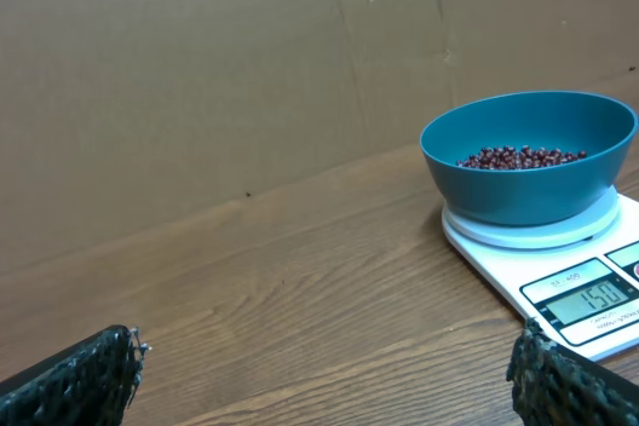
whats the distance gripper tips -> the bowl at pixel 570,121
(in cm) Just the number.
38.0
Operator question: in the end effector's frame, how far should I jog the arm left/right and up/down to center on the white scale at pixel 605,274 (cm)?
20.0 right / 9.3 down
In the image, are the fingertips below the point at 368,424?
no
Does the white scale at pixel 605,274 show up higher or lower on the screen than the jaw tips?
higher
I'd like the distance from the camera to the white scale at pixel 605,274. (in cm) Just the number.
28.1
